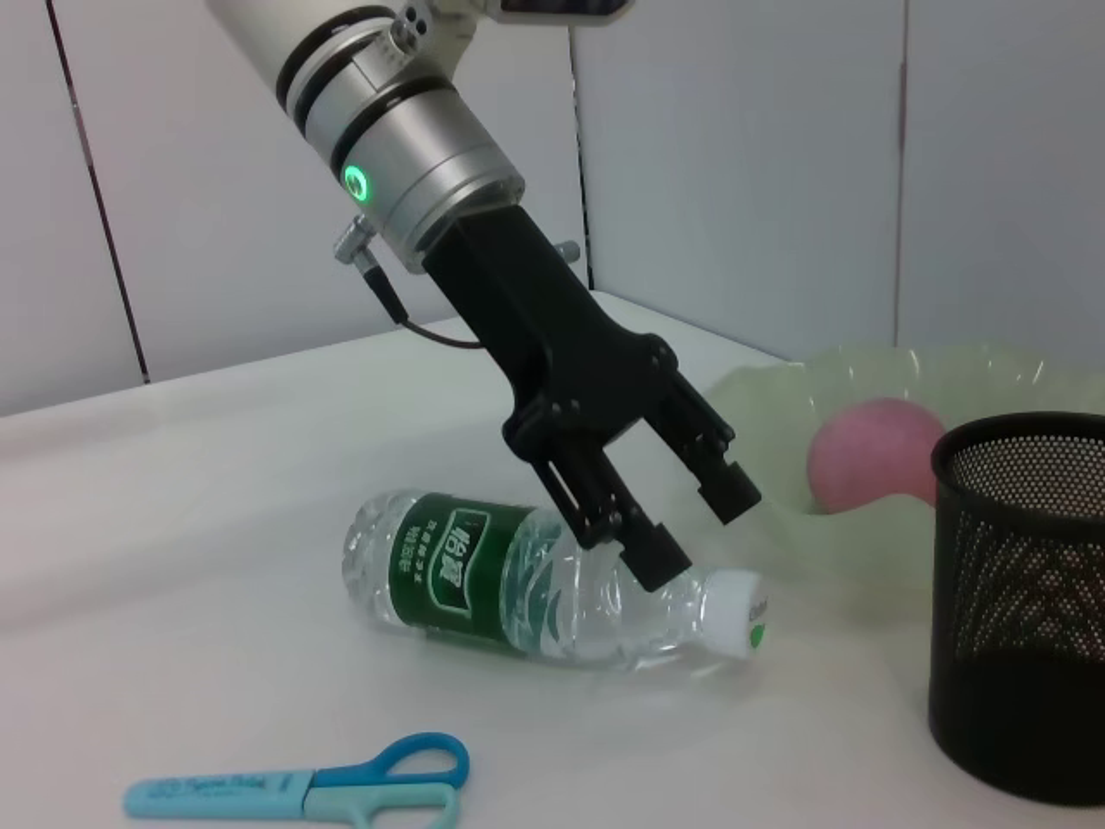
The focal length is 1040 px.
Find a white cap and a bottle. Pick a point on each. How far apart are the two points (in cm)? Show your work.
White cap: at (734, 603), depth ≈ 39.4 cm
Bottle: at (435, 562), depth ≈ 42.7 cm
Offset in the image plane ≈ 11.7 cm
Depth offset = 42.7 − 39.4 = 3.3 cm
Total distance = √(offset in the image plane² + depth offset²) = √(11.7² + 3.3²) = 12.2 cm
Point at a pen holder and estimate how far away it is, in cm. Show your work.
Pixel: (1019, 594)
Edges: (1016, 415), (1016, 793)
Span in pixels = 793 − 415 = 378 px
True span ≈ 12.6 cm
Distance = focal length × true span ÷ span in pixels = 1040 × 12.6 ÷ 378 = 34.7 cm
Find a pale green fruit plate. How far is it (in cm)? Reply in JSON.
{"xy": [777, 406], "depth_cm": 57.8}
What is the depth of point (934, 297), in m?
0.61
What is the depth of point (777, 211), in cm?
72.0
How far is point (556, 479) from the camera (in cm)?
35.5
